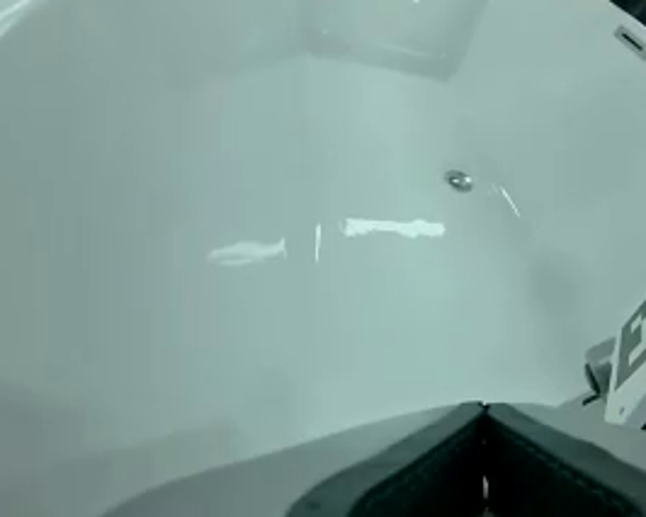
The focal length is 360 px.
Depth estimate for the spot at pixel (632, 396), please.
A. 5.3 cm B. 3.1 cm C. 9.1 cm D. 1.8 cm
C
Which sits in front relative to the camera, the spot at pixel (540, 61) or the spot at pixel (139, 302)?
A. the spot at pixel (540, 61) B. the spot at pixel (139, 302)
B
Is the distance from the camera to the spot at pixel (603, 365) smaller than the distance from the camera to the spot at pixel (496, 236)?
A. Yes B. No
A
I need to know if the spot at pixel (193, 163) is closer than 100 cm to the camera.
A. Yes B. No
A
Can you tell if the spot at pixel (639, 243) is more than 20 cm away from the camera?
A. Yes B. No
A
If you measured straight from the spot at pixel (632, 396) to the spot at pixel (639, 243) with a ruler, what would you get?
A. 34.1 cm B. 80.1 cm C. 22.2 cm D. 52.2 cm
D
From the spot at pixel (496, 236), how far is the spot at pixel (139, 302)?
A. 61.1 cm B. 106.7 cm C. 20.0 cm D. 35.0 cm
A
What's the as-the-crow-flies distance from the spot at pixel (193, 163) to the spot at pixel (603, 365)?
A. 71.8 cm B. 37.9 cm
A
